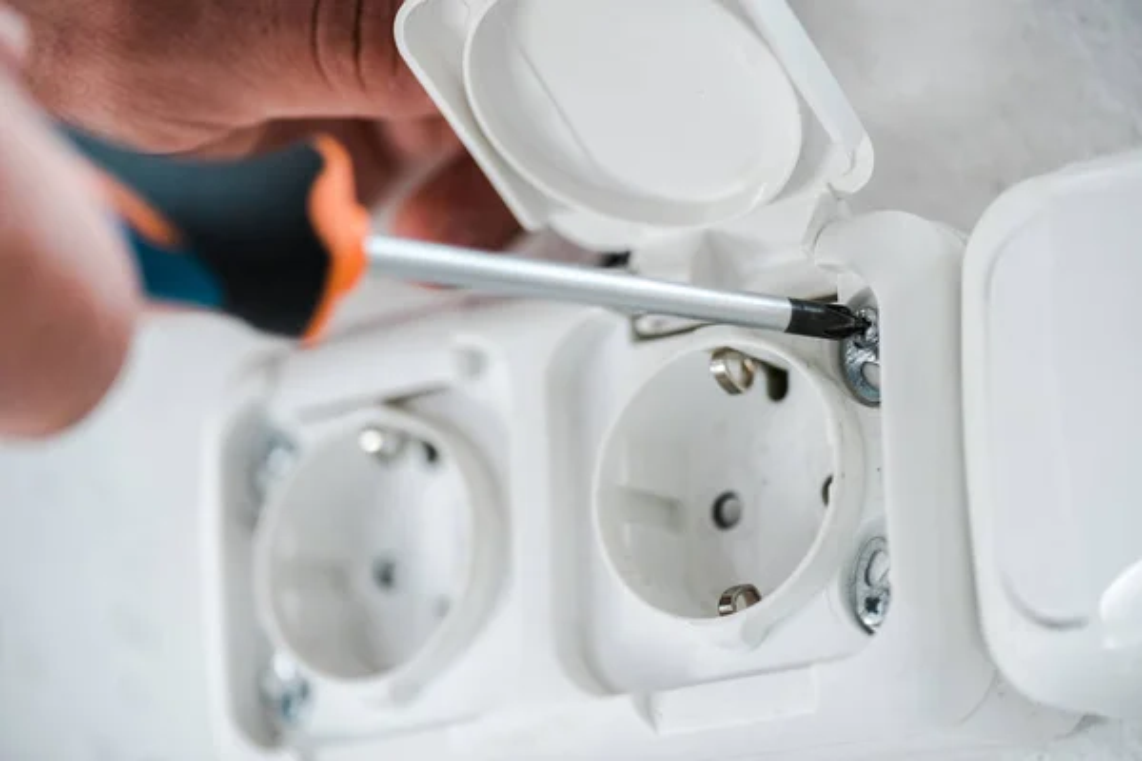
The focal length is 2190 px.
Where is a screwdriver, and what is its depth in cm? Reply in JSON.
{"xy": [324, 250], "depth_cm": 28.5}
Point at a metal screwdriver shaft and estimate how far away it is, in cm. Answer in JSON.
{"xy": [606, 290], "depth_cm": 30.8}
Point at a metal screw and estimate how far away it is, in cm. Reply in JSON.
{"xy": [863, 360], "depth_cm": 32.8}
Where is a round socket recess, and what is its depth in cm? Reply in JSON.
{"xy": [728, 489], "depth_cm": 35.0}
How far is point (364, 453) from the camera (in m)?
0.395
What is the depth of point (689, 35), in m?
0.313
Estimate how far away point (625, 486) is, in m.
0.347
